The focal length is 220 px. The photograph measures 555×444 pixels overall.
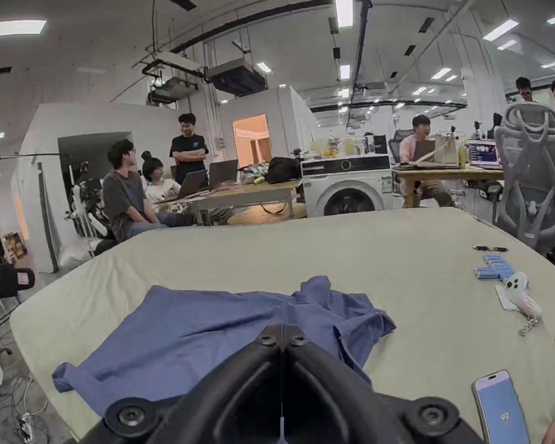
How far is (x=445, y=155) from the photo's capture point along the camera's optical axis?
1.106 metres

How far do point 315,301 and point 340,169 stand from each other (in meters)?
1.098

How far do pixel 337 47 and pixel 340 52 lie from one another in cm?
25.7

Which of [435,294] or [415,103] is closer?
[435,294]

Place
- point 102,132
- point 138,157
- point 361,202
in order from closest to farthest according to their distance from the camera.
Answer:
point 361,202
point 102,132
point 138,157

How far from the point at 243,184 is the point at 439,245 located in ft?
4.339

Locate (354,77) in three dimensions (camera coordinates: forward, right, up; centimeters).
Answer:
(624.5, 265.0, 509.5)

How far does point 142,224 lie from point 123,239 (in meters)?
0.241

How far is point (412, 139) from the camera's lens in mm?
2008

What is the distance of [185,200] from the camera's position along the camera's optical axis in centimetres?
138.4

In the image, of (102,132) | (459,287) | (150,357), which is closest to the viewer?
(150,357)

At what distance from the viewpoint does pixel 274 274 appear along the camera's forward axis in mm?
597

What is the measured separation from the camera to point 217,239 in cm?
100.2

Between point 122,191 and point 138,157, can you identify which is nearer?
point 122,191

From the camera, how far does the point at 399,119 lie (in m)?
6.735

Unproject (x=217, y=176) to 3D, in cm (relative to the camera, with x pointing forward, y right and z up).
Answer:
(167.7, -47.5, 36.4)

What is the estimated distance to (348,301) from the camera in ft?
1.274

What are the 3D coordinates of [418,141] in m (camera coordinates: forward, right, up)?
(1.403, 1.099, 0.640)

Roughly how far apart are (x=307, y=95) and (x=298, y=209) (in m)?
7.606

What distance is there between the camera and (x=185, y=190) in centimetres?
145.5

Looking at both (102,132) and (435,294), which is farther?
(102,132)

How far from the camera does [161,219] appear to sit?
5.546 feet

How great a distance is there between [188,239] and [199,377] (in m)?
0.864
